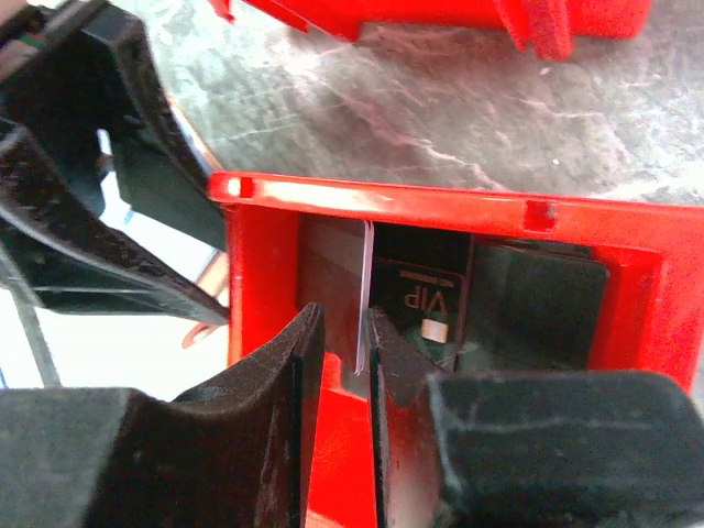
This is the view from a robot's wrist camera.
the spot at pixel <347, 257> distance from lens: 18.4cm.
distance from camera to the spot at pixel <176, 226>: 22.7cm.
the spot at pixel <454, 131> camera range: 18.3cm.
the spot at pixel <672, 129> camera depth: 14.8cm.
